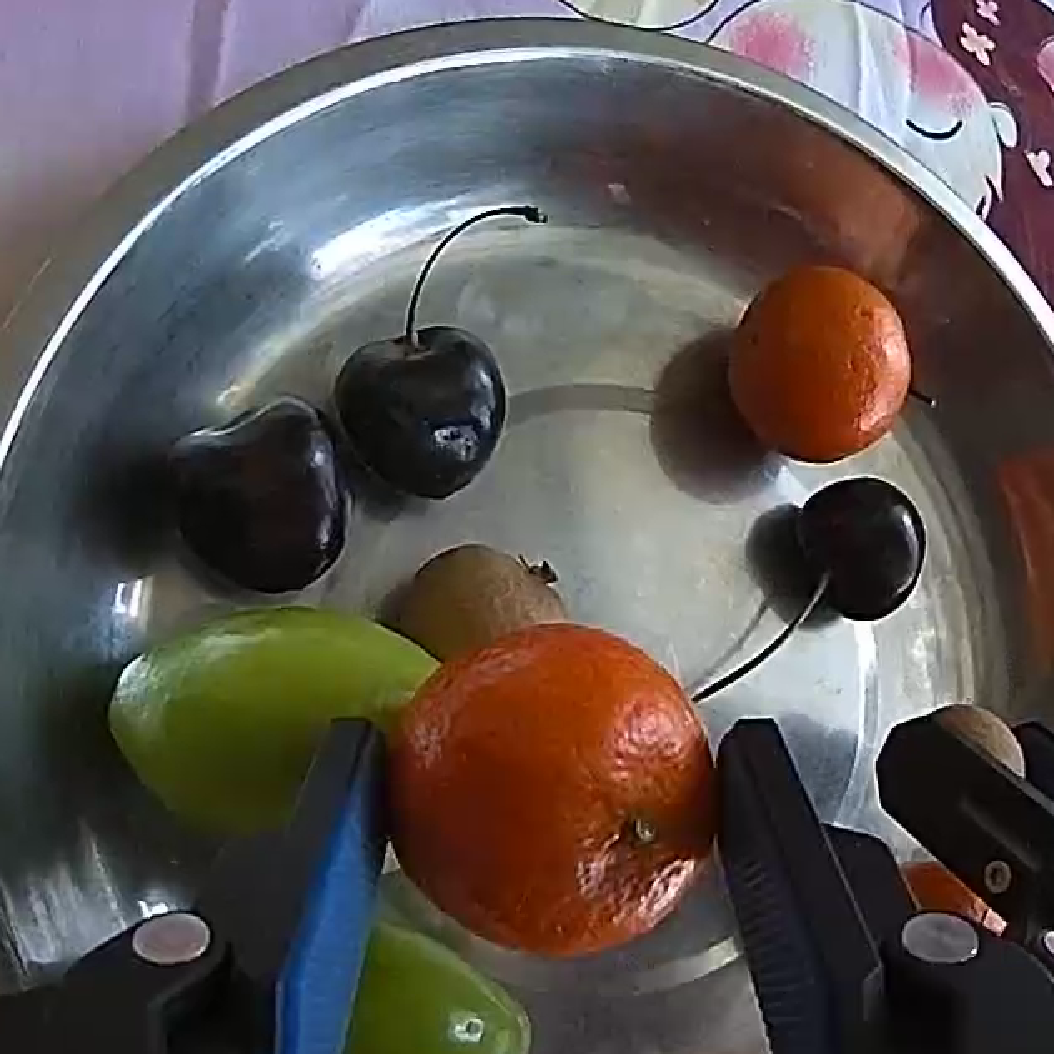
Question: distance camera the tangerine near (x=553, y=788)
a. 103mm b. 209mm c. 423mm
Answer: a

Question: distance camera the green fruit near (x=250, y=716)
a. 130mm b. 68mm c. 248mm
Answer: a

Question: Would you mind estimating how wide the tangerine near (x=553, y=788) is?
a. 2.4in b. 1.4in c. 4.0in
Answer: b

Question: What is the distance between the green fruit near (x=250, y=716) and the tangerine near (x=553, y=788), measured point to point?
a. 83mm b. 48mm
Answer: b

